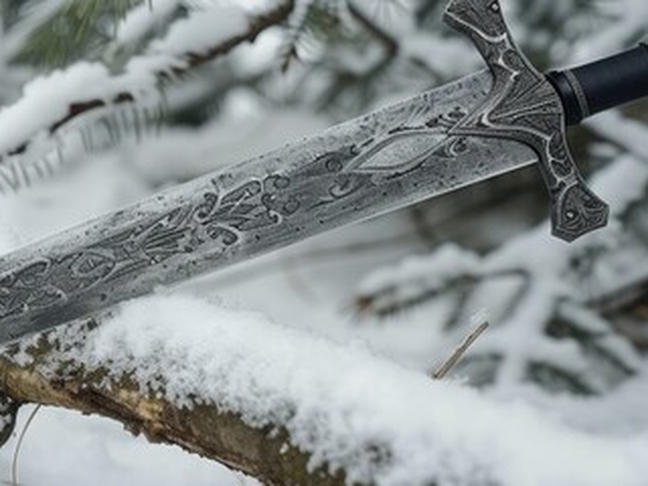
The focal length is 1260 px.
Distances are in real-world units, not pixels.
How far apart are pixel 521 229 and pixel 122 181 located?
73 centimetres

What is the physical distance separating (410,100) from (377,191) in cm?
9

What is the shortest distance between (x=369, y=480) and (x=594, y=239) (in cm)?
93

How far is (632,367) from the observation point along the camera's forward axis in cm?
175

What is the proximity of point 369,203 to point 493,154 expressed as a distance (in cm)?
12

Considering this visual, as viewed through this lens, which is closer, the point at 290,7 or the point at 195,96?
the point at 290,7

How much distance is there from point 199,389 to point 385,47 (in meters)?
0.95

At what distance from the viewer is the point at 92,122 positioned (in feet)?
4.81

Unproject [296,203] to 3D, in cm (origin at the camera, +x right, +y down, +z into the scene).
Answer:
(-3, -4, 116)

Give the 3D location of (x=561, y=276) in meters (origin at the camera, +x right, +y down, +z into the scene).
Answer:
(0.33, 0.05, 1.81)

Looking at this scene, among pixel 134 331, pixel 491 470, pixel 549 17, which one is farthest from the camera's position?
pixel 549 17

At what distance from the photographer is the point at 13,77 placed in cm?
247

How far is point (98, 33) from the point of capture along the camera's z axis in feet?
5.14

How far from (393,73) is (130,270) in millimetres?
1204

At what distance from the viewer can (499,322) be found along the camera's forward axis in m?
1.83

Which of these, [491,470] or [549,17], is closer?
[491,470]

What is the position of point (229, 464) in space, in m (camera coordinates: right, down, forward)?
(-0.08, 0.19, 1.10)

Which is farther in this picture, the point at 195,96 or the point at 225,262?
the point at 195,96

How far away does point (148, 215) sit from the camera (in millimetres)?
1145

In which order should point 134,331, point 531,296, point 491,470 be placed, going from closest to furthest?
point 491,470 < point 134,331 < point 531,296

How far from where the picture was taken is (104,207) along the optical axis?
2279 mm

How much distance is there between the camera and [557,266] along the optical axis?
70.9 inches

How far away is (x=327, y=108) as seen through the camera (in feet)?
7.87
